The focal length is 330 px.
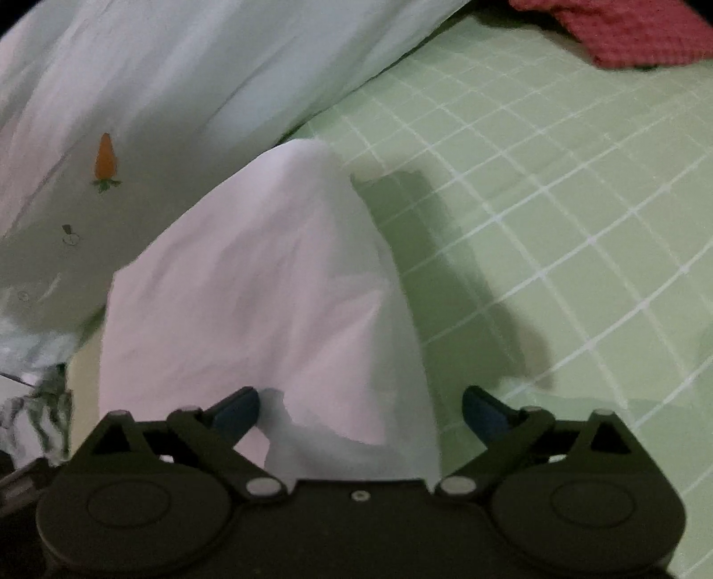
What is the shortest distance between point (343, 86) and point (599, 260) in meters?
0.312

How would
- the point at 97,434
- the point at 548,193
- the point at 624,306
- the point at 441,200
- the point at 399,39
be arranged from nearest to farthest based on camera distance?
1. the point at 97,434
2. the point at 624,306
3. the point at 548,193
4. the point at 441,200
5. the point at 399,39

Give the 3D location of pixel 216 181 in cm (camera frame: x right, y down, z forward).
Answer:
(-16.9, -14.7, 33.4)

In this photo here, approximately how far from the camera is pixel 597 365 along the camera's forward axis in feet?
0.400

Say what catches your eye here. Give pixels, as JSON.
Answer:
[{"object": "red cloth", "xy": [624, 26]}]

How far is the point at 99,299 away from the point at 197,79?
1.279ft

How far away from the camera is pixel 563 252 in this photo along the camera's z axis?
15.1cm

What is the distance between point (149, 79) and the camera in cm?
19.5

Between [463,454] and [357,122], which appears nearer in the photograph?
[463,454]

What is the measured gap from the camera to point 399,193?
226 mm

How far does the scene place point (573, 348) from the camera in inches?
5.18

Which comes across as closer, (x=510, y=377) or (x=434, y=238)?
(x=510, y=377)

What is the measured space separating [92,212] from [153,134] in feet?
0.425

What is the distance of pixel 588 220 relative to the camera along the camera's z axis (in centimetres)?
14.9

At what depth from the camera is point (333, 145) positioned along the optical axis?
295mm

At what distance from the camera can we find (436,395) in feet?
0.518

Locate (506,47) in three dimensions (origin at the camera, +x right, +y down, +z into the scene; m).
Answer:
(0.151, -0.278, 0.243)

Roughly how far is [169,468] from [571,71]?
0.358 metres
